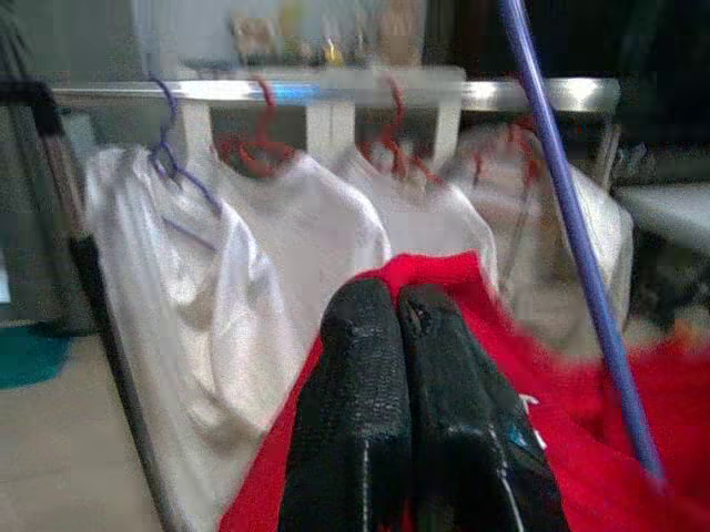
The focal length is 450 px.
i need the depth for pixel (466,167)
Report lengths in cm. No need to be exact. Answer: 64 cm
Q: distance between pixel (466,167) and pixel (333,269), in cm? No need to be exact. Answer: 28 cm
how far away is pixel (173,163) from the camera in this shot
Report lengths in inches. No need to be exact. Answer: 20 in
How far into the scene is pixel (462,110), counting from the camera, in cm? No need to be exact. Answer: 60 cm
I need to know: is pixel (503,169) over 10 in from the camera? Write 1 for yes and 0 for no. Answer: 1
